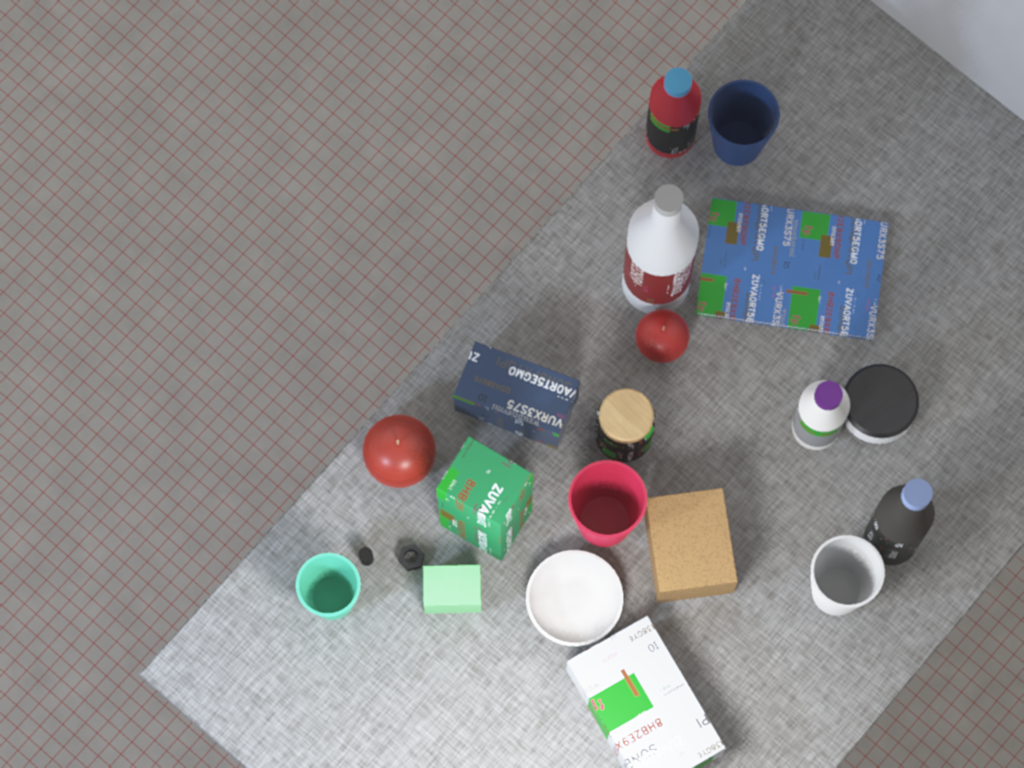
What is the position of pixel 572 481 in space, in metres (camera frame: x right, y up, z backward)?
(0.065, -0.104, -3.188)

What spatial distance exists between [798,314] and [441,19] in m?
1.128

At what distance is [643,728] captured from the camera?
124.82 inches

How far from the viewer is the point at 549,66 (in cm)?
426.8

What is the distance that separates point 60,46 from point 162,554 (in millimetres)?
762

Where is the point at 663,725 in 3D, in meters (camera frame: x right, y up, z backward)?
(0.161, -0.363, -3.171)

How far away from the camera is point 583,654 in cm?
319.1

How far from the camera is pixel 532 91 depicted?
4258 millimetres

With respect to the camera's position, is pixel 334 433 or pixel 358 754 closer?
pixel 358 754

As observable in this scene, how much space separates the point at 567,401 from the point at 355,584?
30.4 cm

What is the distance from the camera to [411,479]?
325.0 centimetres

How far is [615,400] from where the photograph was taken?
322.5 centimetres

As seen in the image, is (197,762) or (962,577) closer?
(962,577)

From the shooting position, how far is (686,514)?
3.224 metres

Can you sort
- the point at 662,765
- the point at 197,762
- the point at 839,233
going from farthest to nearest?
1. the point at 197,762
2. the point at 839,233
3. the point at 662,765

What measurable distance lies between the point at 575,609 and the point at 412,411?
28.8cm

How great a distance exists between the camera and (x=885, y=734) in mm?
4022
